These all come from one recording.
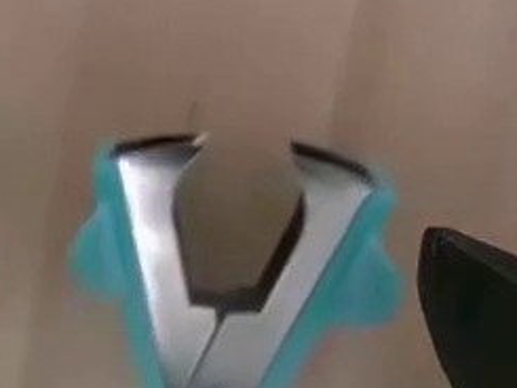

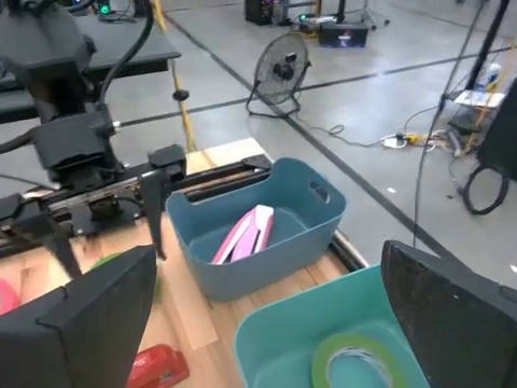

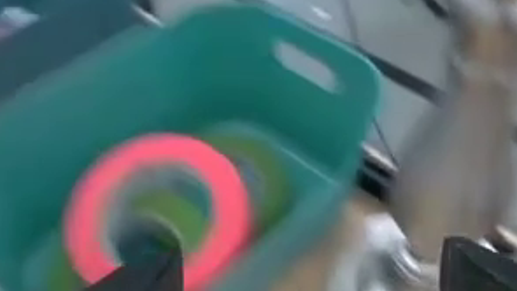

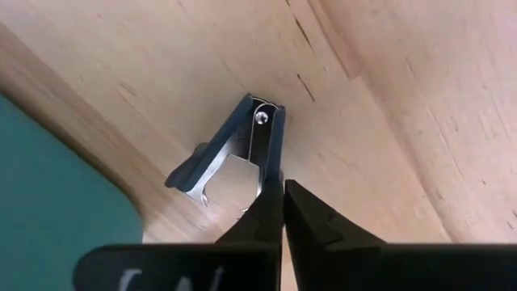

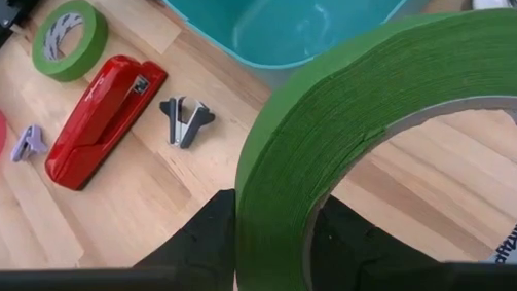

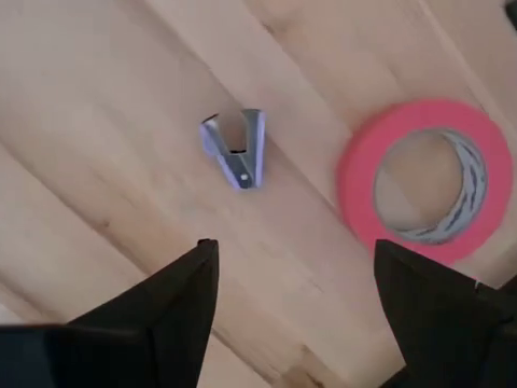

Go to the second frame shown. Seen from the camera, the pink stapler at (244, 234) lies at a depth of 0.612m.
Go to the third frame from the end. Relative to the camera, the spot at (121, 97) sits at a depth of 0.121m.
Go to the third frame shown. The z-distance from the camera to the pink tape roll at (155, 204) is 0.398m.
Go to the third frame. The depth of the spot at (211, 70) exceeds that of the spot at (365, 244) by 0.102m.
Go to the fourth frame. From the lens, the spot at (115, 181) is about 0.151m away.
